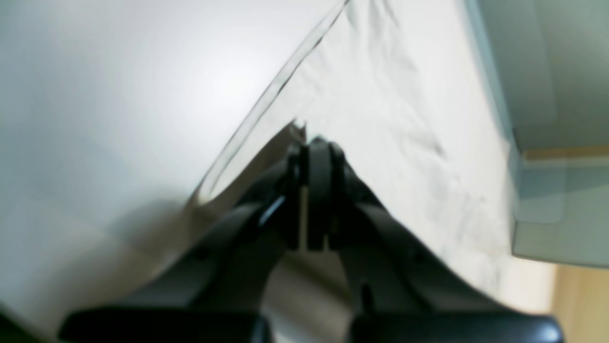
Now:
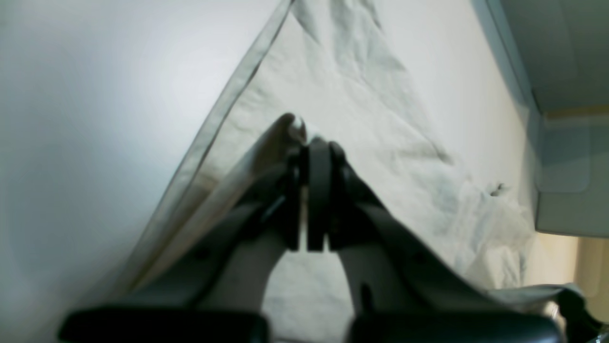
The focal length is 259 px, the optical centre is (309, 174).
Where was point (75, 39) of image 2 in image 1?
out of view
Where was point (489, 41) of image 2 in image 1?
[482, 81]
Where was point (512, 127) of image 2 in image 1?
[497, 156]
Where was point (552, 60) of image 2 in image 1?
[532, 106]
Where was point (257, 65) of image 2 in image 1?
[317, 35]
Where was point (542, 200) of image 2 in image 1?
[520, 228]
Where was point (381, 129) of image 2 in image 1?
[395, 113]
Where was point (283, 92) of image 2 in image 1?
[331, 60]
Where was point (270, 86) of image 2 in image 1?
[324, 52]
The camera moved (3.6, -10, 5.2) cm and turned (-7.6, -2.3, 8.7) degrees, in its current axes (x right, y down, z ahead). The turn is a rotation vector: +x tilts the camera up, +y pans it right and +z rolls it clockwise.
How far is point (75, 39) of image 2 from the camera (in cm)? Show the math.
Same point in image 1: out of view, so can't triangulate
Estimated depth ≈ 14.4 cm
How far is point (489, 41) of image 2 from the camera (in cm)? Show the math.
Same point in image 1: (482, 81)
Lens distortion: small
With the camera's turn undone = (482, 81) rotated by (7.6, 2.3, -8.7) degrees = (489, 8)
Parallax in y = 8 − 41 = -33 px
Pixels from centre = 8 − 174 = -166 px
Depth = (focal length × move down − pixels from centre × move ahead) ÷ parallax = (259 × (-10) − (-166) × 5.2) ÷ (-33) = (-2590 − (-863.2)) ÷ (-33) = -1726.8 ÷ (-33) = 52.3 cm
